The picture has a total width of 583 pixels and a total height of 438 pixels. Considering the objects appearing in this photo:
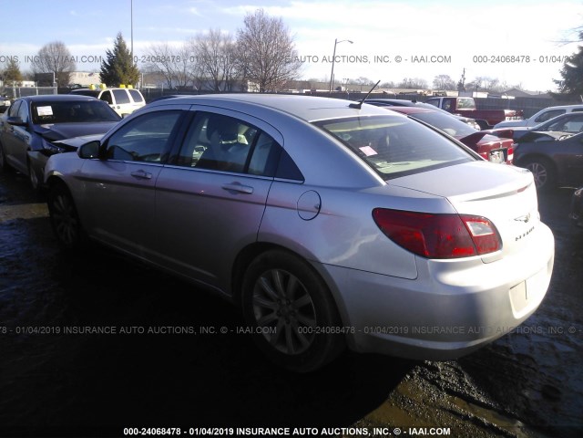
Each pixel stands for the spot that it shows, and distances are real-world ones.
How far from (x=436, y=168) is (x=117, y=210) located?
2.61 metres

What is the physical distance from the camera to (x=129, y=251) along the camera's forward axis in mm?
4090

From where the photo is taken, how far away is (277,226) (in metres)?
2.78

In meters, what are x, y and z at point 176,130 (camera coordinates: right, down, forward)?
(-0.88, -0.67, 3.69)

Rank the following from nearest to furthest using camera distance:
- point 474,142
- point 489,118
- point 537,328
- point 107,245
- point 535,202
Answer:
point 535,202
point 537,328
point 107,245
point 474,142
point 489,118

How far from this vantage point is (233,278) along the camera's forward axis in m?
3.19

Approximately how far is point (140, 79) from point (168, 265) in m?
55.7

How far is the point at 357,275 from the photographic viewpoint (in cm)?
251

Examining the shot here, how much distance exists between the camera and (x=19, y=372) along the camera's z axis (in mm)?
2990

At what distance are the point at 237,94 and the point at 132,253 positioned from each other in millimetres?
1583

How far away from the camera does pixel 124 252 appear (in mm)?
4172

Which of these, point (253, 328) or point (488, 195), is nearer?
point (488, 195)

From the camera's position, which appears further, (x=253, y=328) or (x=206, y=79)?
(x=206, y=79)

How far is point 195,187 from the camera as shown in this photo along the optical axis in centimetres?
331

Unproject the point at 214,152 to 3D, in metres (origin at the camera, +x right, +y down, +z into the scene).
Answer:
(-0.53, -0.46, 3.37)

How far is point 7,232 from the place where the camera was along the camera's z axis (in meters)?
5.85

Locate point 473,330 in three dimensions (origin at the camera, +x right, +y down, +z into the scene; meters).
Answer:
(0.90, 0.55, 2.42)

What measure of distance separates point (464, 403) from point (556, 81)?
46163mm

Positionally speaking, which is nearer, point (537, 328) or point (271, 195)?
point (271, 195)

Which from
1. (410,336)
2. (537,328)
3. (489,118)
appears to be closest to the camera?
(410,336)

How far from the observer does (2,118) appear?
9.81 meters

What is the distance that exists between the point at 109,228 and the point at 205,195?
4.79 feet

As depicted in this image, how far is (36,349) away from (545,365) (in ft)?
10.9
